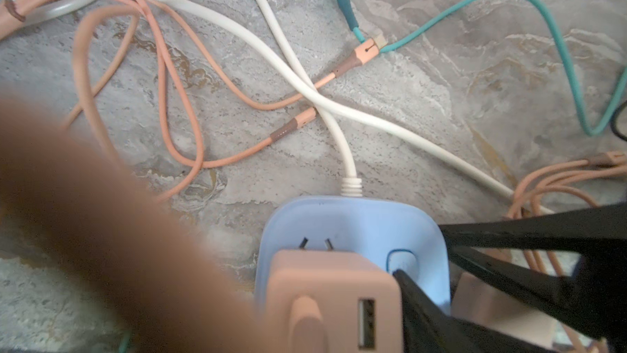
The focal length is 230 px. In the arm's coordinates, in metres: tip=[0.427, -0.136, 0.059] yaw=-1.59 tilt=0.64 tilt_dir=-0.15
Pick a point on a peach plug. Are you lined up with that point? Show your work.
Peach plug: at (334, 300)
Going straight down, the gripper lands at: (304, 284)
Error right in the picture: about 0.006 m
Error up in the picture: about 0.006 m, after correcting for the viewing angle (in raw pixels, the point is below the landing spot)
Picture right, in the arm's axes = (cos(yaw), sin(yaw)) = (cos(-1.59), sin(-1.59)) = (-0.019, -1.000)
Picture up, in the arm's axes = (-sin(yaw), cos(yaw)) = (1.000, -0.019)
Move = error right * picture right + error up * picture up = 0.006 * (-0.019, -1.000) + 0.006 * (1.000, -0.019) = (0.006, -0.006) m
Goal = tip + move = (0.427, -0.136) + (0.006, -0.006) = (0.433, -0.142) m
Distance to move = sqrt(0.006^2 + (-0.006)^2) = 0.008 m
Lined up (within 0.02 m)? 0.008 < 0.02, so yes
